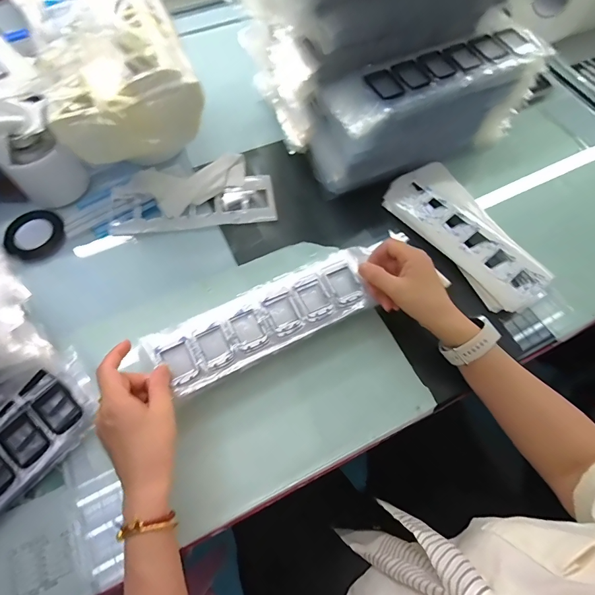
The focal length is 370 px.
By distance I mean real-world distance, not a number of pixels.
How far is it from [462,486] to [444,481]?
0.024 m

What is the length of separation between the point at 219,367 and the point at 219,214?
0.240 meters

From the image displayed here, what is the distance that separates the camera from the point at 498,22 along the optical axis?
0.539m

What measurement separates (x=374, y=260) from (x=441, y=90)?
225 mm

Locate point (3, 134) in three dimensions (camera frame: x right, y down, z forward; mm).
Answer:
(-359, -199, 455)

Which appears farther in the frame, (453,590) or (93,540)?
(93,540)

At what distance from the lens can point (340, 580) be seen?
502 mm

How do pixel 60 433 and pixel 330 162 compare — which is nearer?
pixel 60 433

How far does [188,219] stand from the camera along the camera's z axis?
53.3 cm

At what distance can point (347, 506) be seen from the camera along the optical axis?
1.841ft

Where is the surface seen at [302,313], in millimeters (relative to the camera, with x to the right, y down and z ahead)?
(6, 18, 426)

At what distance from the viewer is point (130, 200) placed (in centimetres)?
53.4

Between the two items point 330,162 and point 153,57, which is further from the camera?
point 330,162

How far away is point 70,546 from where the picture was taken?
1.211 feet

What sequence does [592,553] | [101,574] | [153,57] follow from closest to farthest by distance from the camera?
[592,553]
[101,574]
[153,57]

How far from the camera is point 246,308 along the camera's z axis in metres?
0.428

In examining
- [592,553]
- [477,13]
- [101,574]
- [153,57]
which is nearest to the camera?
[592,553]

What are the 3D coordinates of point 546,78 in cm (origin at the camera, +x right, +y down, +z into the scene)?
(44.8, -39.5, 67.0)

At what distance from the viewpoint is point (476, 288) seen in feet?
1.603

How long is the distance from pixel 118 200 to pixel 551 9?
0.830 m

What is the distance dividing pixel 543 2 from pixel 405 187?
1.599ft

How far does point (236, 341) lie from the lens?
41.1 cm

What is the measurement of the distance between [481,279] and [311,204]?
313 mm
